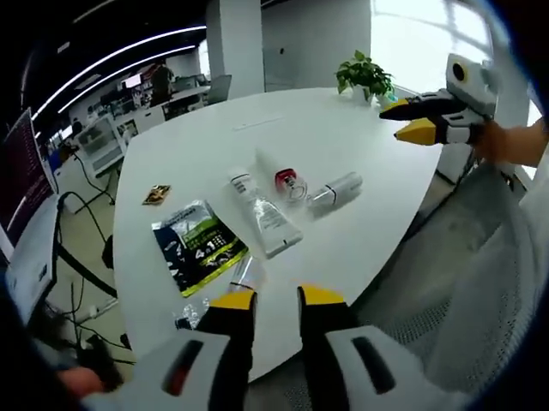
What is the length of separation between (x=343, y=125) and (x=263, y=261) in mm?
595

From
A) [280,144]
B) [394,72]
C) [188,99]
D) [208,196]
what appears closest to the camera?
[208,196]

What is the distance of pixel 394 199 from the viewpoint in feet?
1.041

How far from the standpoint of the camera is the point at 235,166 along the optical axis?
1.334ft

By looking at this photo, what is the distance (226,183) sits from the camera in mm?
362

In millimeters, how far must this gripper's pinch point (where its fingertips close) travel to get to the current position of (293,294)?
102

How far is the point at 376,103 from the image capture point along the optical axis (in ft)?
3.253

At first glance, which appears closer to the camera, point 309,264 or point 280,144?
point 309,264

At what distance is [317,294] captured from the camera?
0.317 feet

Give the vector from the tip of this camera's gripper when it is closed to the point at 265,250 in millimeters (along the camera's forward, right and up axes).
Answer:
(127, -15, -13)

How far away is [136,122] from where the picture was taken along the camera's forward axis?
5.075 ft

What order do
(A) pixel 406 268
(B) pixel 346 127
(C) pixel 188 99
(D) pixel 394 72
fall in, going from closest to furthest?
(A) pixel 406 268 → (B) pixel 346 127 → (D) pixel 394 72 → (C) pixel 188 99

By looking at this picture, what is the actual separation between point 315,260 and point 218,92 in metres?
2.272

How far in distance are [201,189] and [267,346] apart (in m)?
0.311

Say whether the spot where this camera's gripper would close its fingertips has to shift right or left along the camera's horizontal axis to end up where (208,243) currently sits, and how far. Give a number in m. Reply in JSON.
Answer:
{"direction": "left", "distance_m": 0.102}

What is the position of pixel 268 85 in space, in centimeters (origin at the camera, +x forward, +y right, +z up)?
(321.1, -18.5, 255.0)

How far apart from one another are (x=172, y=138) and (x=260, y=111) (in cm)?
40.0

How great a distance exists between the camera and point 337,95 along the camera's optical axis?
1.095 m

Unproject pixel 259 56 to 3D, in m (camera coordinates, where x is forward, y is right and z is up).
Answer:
(2.243, -0.303, 2.478)

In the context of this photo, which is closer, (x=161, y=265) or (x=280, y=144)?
(x=161, y=265)

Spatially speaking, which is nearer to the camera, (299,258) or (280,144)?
(299,258)

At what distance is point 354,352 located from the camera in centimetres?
4.5

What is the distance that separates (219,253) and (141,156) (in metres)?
0.574

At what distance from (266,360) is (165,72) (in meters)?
4.262

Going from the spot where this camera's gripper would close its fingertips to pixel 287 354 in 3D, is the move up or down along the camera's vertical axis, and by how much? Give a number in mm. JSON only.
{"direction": "down", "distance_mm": 114}

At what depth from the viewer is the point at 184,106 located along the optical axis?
2.270 meters

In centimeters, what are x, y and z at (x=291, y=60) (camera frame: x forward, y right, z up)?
(251.7, 24.8, 266.6)
